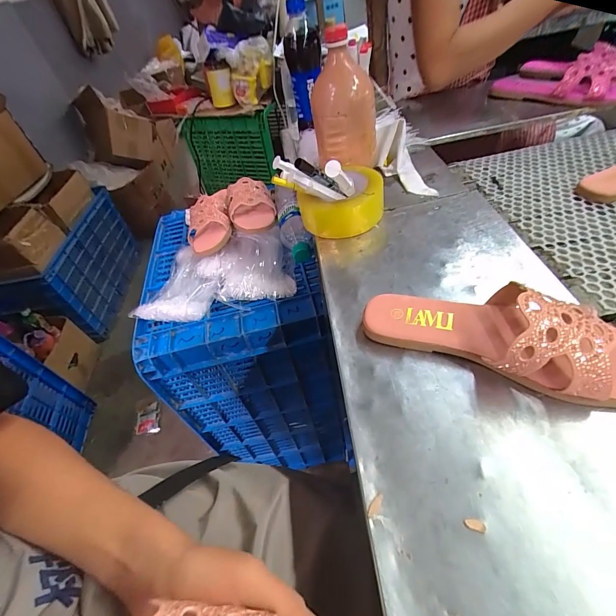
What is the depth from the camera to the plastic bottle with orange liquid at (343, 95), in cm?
48.7
